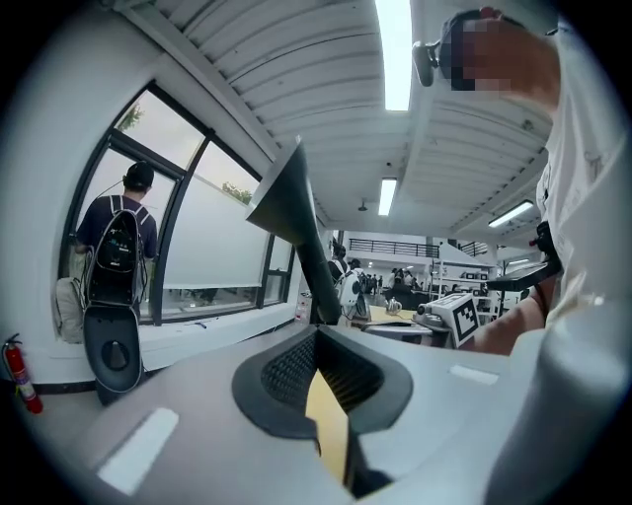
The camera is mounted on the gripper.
Input: Looking at this photo, what's the depth of the spot at pixel (400, 180)?
(A) 1.0 m (B) 2.1 m (C) 0.7 m (D) 1.4 m
Output: B
Input: Estimate depth: the spot at pixel (206, 154).
(A) 2.4 m (B) 1.4 m (C) 0.4 m (D) 0.8 m
Output: B
Input: What is the distance between the camera and the spot at pixel (217, 212)?
(A) 5.5 m (B) 3.0 m (C) 9.9 m (D) 1.7 m
Output: D
Input: Which is the more distant of the spot at pixel (287, 314) and the spot at pixel (402, 286)?
(A) the spot at pixel (402, 286) (B) the spot at pixel (287, 314)
Output: B
Input: Please tell me the depth of the spot at pixel (421, 153) as seen from the camera.
(A) 0.8 m (B) 1.5 m
Output: B
Input: From the camera, how far is the spot at pixel (450, 262)?
(A) 1.6 m (B) 3.0 m (C) 5.8 m
Output: B
Input: Please compute the straight-line distance between the spot at pixel (287, 314) and the spot at pixel (400, 180).
(A) 3.3 m (B) 1.5 m
Output: A
